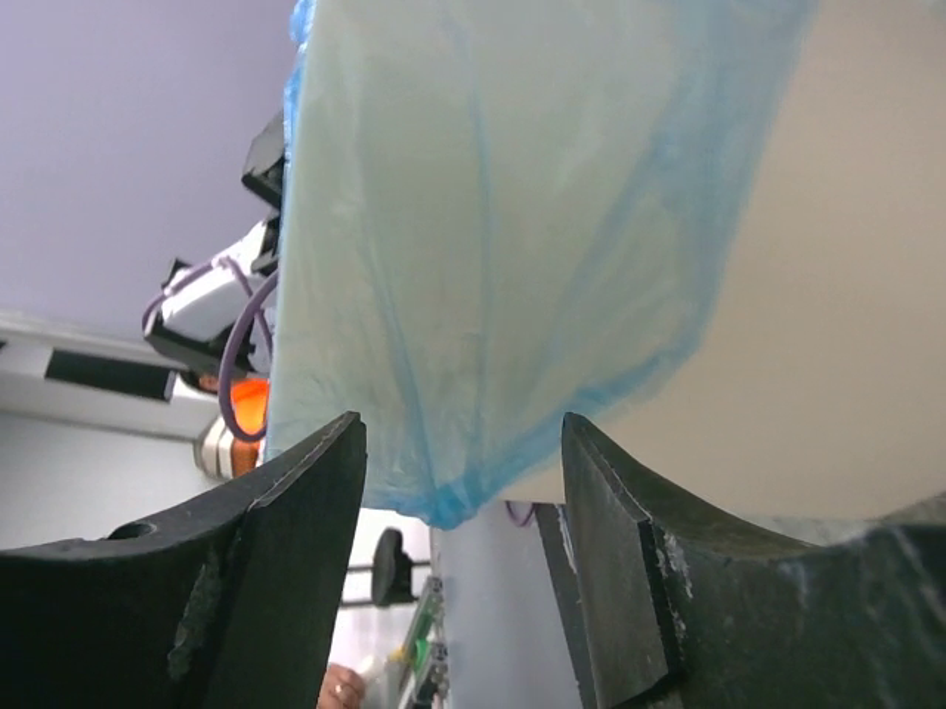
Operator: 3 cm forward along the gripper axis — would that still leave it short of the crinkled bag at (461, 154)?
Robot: Nope.
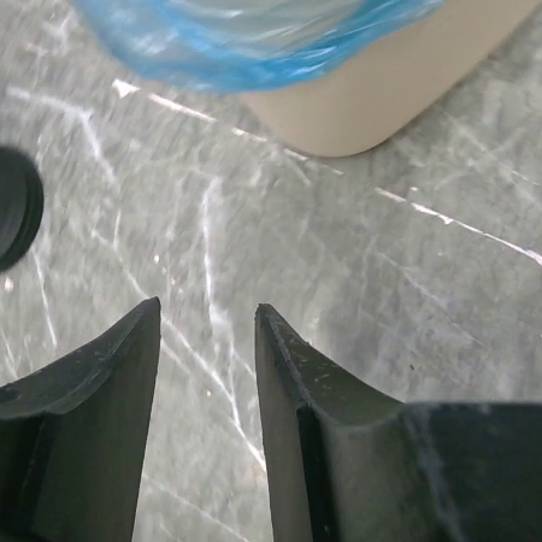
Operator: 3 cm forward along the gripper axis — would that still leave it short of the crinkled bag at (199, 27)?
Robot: Yep.
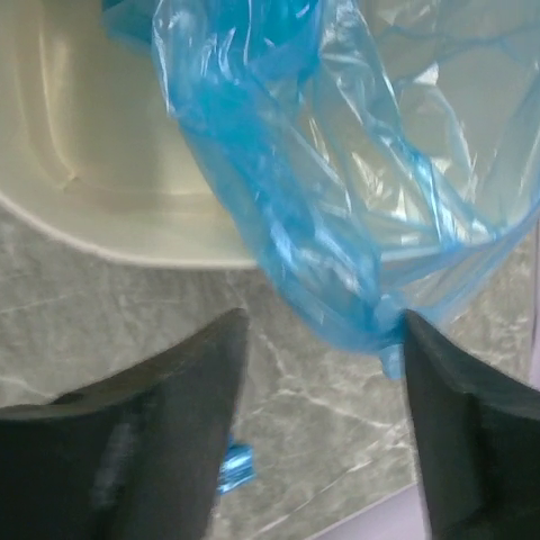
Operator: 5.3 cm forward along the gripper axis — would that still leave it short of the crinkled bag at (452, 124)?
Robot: Yep.
